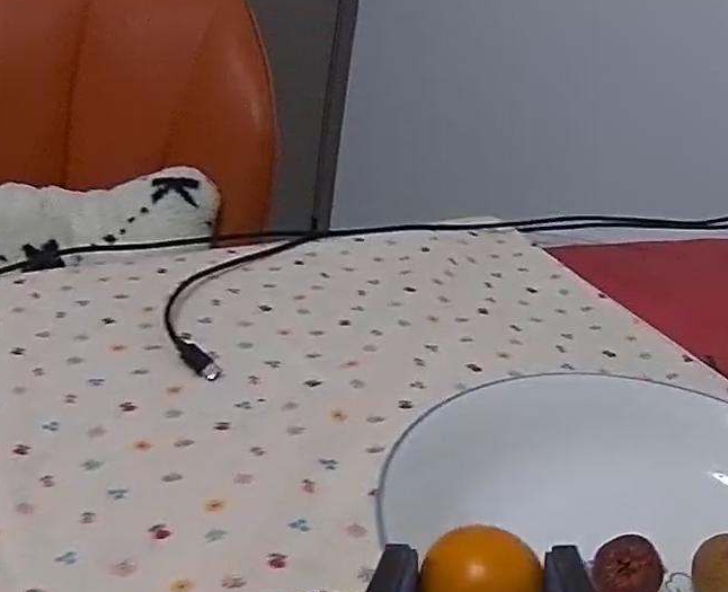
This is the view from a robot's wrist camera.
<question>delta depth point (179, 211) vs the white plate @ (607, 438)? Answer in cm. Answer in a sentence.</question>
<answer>Point (179, 211) is 44.3 cm farther back.</answer>
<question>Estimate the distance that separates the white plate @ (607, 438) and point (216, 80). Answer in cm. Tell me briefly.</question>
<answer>Around 61.5 cm, point to point.</answer>
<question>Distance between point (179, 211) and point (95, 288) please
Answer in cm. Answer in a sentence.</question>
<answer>That's roughly 31.8 cm.</answer>
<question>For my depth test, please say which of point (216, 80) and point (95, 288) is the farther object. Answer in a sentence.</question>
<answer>The farther one is point (216, 80).</answer>
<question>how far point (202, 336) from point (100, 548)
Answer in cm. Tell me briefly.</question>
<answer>Straight line: 16.7 cm.</answer>
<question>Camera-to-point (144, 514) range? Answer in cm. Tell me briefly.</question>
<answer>Roughly 30.2 cm.</answer>
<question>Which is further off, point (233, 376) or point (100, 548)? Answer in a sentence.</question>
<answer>Point (233, 376) is more distant.</answer>
